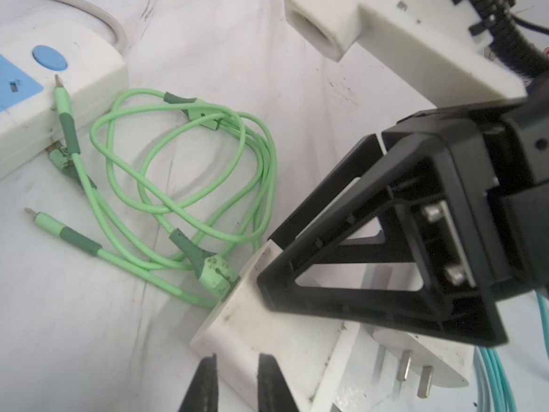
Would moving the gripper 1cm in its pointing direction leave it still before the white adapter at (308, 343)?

Yes

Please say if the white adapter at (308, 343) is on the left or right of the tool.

right

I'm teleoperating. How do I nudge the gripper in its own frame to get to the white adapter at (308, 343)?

Right by 2.8cm; down by 2.3cm; forward by 3.0cm

